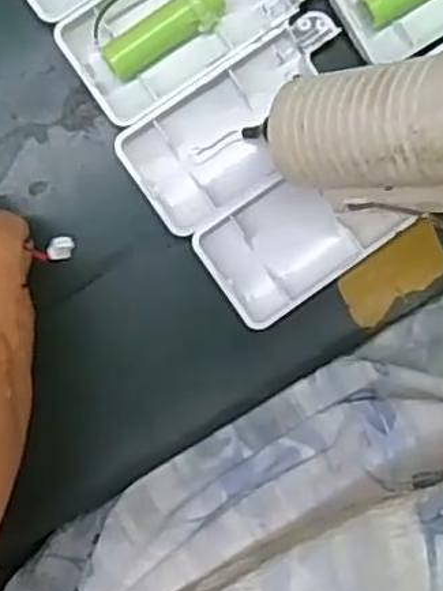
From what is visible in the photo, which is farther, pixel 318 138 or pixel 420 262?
pixel 420 262

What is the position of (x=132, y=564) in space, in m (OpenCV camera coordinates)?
(-0.035, 0.107, 0.337)

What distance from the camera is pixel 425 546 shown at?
21.6 cm

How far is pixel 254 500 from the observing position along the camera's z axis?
12.98 inches

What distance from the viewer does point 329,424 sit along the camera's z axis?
33.9cm

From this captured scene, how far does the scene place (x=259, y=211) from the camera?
32.1cm

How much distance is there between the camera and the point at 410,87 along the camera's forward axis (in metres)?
0.23

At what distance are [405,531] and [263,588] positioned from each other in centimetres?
4.2

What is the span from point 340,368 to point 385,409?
0.04 meters

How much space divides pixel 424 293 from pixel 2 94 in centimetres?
18.1

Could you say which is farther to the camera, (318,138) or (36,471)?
(36,471)

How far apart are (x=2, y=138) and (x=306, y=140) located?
0.12m

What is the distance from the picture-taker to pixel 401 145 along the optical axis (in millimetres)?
239

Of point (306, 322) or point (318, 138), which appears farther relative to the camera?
point (306, 322)

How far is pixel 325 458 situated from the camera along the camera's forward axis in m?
0.33

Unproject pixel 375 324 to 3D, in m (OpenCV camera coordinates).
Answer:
(0.062, 0.011, 0.323)

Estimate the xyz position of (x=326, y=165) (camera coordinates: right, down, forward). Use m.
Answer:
(0.035, -0.043, 0.264)

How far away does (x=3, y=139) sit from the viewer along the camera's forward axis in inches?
12.33

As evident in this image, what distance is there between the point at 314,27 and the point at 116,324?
0.454ft

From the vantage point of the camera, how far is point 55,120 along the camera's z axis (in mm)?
313

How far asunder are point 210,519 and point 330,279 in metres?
0.11
